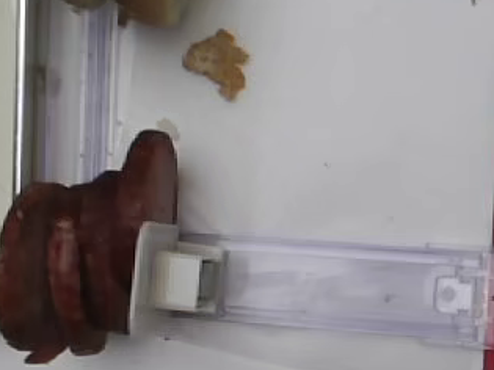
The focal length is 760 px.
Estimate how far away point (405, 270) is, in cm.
29.5
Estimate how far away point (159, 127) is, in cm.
30.6
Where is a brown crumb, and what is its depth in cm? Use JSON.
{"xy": [214, 57], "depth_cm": 29.9}
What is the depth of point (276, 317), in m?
0.302
